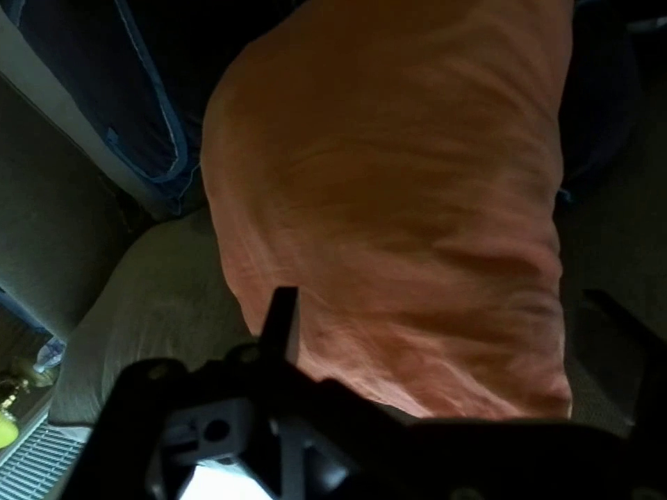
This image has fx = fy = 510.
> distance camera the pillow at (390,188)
Around 30.0 centimetres.
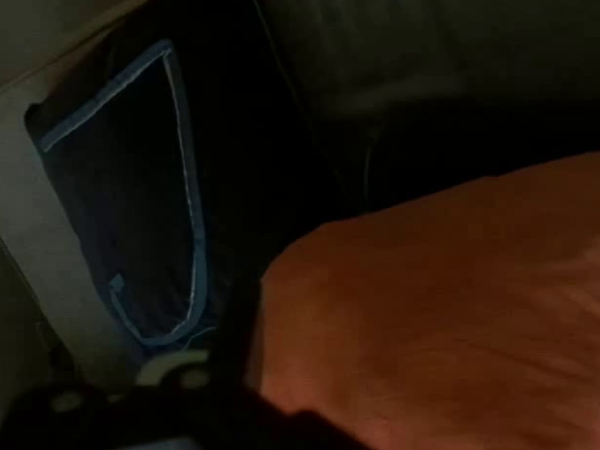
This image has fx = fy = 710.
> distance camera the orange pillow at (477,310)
Around 47.5 centimetres.
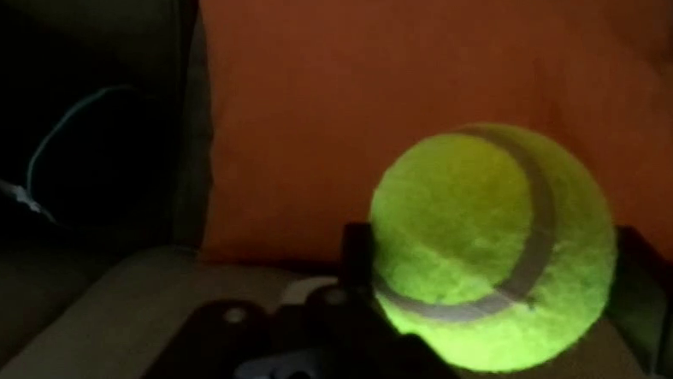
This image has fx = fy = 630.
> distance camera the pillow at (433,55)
Around 41.8 centimetres.
